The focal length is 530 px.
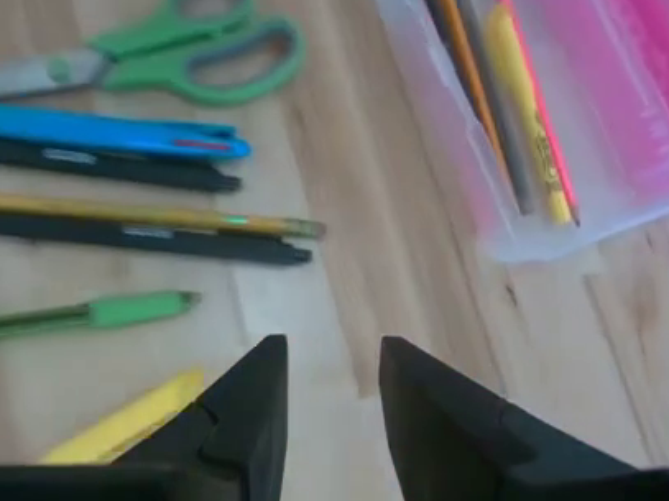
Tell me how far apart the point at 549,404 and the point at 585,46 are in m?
0.216

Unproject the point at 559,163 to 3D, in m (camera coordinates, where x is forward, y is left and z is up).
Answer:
(0.318, -0.127, 0.049)

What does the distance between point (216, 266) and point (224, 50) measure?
0.107 metres

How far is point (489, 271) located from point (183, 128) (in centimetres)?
17.3

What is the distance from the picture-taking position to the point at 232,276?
9.18 inches

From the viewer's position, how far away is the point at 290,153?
0.263 m

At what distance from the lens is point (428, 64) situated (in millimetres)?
279

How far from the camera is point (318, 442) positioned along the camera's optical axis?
0.228m

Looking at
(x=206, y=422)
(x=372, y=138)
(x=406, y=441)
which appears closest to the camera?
(x=206, y=422)

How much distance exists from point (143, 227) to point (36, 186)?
4.7cm

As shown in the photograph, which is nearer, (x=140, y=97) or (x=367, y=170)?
(x=140, y=97)

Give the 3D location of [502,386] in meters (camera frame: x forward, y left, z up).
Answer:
(0.275, -0.083, -0.069)

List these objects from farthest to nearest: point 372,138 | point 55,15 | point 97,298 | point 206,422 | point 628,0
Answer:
point 628,0 > point 372,138 > point 55,15 > point 97,298 > point 206,422

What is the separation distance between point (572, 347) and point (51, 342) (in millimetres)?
261

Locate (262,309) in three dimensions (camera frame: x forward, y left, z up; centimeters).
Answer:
(23.4, 3.3, -2.6)

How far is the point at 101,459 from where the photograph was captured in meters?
0.188

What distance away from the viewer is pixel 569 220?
309 millimetres

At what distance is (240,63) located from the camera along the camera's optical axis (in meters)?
0.265

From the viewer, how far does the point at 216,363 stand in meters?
0.219

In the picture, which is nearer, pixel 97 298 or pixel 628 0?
pixel 97 298

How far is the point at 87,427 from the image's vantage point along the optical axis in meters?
0.193

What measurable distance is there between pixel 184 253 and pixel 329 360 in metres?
0.080

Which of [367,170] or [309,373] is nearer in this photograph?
[309,373]
